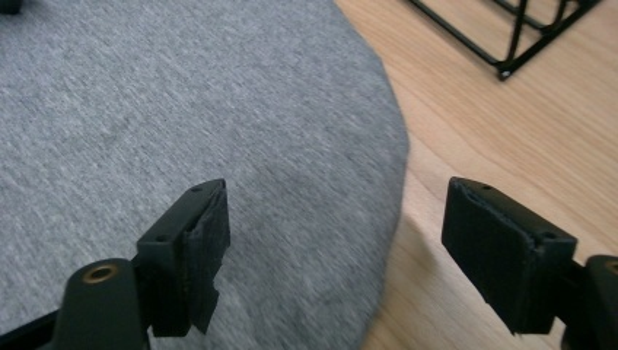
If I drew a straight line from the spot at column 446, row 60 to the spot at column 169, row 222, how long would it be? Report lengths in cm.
13.1 cm.

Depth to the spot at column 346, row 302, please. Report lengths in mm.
103 mm.

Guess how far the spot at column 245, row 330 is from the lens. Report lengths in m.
0.099 m.

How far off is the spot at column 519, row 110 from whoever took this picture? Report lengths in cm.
13.1 cm.

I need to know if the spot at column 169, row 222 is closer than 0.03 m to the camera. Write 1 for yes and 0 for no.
0

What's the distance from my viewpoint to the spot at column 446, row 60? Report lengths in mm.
140 mm.

